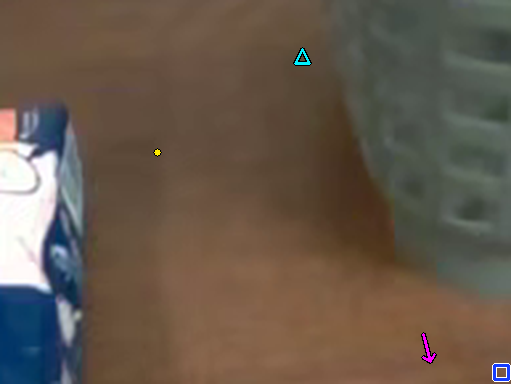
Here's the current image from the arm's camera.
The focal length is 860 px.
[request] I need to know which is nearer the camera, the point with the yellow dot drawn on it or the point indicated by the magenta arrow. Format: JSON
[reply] {"answer": "point indicated by the magenta arrow"}
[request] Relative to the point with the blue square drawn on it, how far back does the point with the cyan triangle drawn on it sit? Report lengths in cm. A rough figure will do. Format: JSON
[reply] {"answer_cm": 17}
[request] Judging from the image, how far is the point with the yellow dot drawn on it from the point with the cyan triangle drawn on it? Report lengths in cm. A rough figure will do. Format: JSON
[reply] {"answer_cm": 11}
